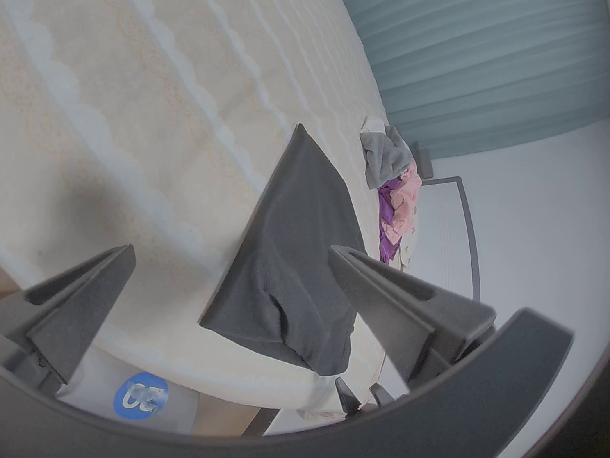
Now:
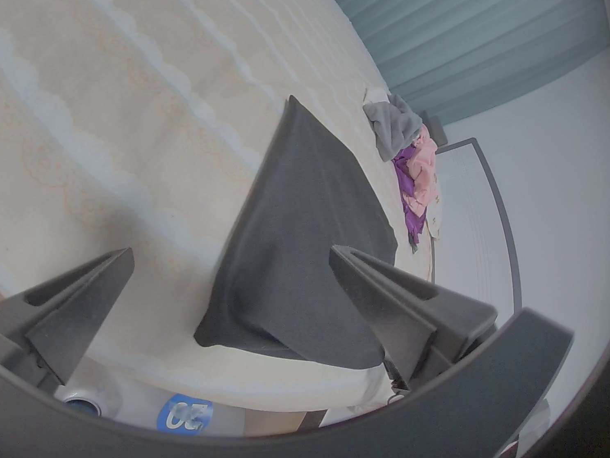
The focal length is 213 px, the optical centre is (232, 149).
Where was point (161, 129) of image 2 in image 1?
[188, 151]
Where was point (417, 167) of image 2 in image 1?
[399, 199]
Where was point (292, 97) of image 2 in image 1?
[300, 126]
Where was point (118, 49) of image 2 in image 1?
[157, 66]
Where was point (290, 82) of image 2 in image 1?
[300, 110]
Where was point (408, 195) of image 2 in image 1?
[387, 223]
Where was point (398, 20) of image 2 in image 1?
[409, 50]
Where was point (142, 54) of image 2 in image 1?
[178, 74]
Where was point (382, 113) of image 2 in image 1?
[377, 144]
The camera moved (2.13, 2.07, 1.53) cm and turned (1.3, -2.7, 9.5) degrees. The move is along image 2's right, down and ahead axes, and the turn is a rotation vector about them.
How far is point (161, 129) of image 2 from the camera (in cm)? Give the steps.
In image 1: (188, 151)
Lens distortion: small
With the camera's turn undone = (188, 151) rotated by (-1.3, 2.7, -9.5) degrees = (200, 162)
Disparity in x = 200 - 161 = 39 px
Pixels from centre = 200 - 232 = -32 px
Depth = (focal length × move right - pixels from centre × move ahead) / disparity = (213 × 2.13 - (-32) × 1.53) / 39 = (453.69 - (-48.96)) / 39 = 502.65 / 39 = 12.9 cm
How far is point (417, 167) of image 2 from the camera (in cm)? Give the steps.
In image 1: (399, 199)
Lens distortion: too large to triangulate
Depth ≈ 47.0 cm
